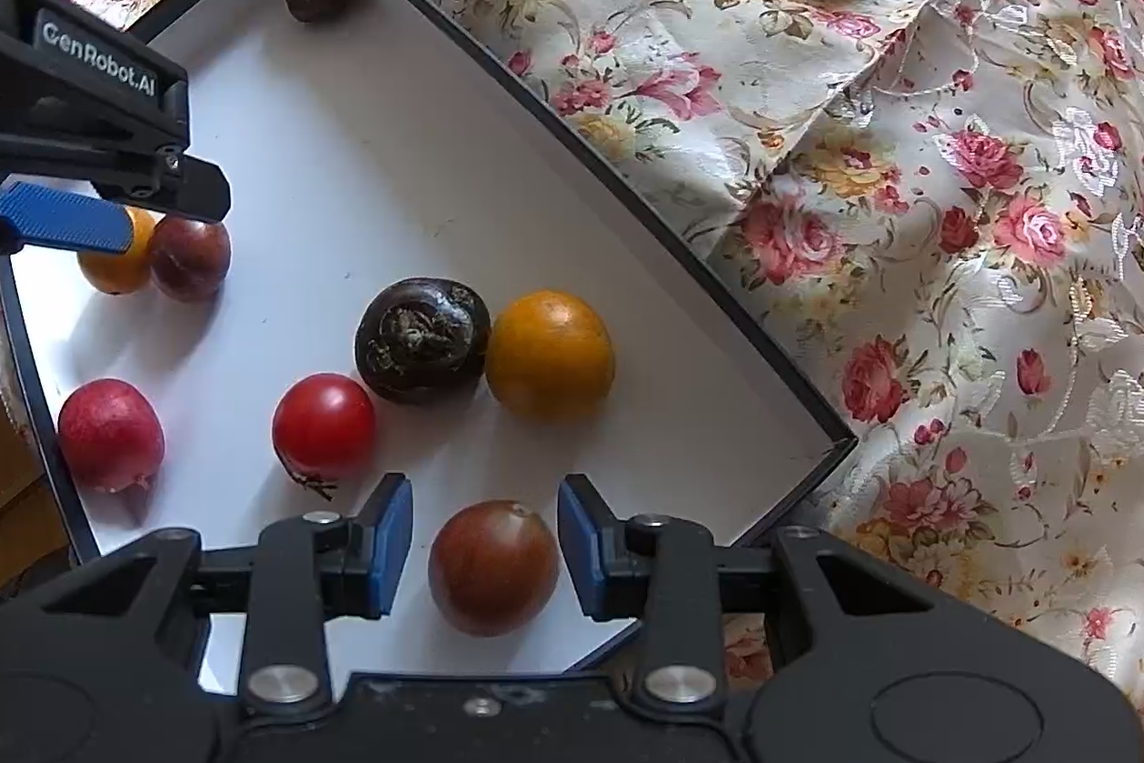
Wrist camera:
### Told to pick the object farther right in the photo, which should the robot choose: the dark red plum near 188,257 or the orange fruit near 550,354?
the orange fruit

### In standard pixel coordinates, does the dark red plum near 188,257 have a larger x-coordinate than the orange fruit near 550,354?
no

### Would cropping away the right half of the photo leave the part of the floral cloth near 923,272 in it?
no

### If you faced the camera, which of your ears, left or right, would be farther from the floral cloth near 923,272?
right

